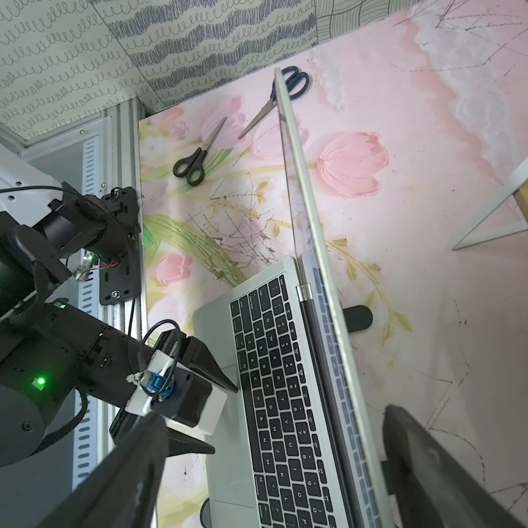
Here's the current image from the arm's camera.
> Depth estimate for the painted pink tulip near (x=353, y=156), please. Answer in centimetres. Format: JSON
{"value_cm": 47}
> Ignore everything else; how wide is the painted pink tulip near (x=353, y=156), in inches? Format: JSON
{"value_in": 4}
